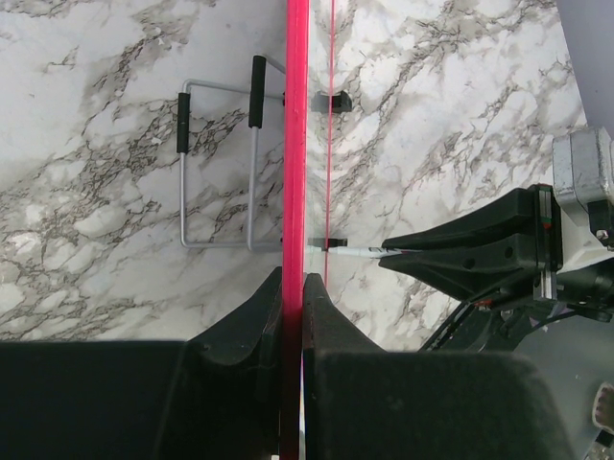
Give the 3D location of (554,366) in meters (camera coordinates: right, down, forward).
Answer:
(0.445, 0.241, 0.676)

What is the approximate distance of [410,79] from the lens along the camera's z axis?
0.47 m

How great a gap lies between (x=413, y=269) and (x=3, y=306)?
1.085 feet

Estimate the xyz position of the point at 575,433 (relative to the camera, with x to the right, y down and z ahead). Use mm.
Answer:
(526, 395, 737)

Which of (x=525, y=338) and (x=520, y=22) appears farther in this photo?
(x=525, y=338)

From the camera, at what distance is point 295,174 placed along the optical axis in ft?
0.34

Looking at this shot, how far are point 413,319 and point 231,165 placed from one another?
31.5 centimetres

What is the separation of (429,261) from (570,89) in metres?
0.56

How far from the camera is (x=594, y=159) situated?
7.38 inches

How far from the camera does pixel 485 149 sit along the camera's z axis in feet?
1.78

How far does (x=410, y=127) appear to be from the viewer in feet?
1.55

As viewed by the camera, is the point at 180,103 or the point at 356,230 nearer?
the point at 180,103

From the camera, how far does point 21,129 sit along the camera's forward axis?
0.29 meters

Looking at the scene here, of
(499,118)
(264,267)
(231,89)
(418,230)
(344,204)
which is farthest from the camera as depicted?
(499,118)

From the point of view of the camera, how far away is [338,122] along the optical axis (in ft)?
1.38

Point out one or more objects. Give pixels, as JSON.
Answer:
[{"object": "wire stand", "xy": [216, 168]}]

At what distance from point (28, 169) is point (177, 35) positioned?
16.9 centimetres

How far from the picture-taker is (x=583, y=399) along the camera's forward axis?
2.428 ft
